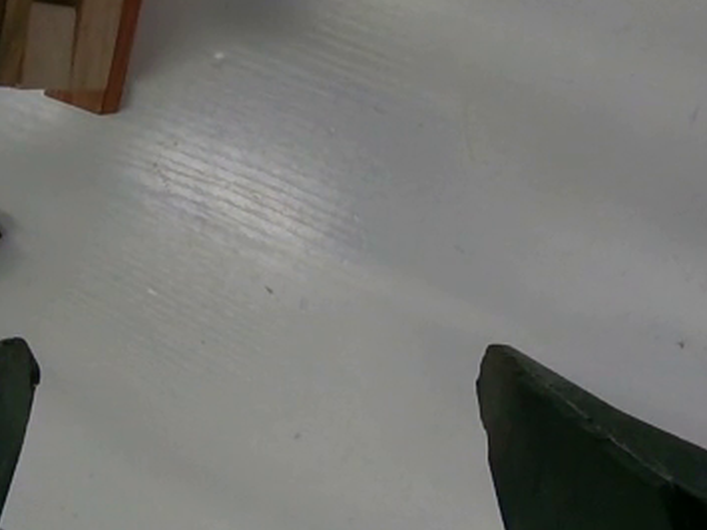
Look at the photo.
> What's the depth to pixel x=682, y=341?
Roughly 30.6 centimeters from the viewpoint.
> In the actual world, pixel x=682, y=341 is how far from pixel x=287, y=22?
About 19.5 centimeters apart.
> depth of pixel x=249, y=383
It's roughly 35.3 centimeters from the lens.
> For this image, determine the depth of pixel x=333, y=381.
About 34.3 centimeters.
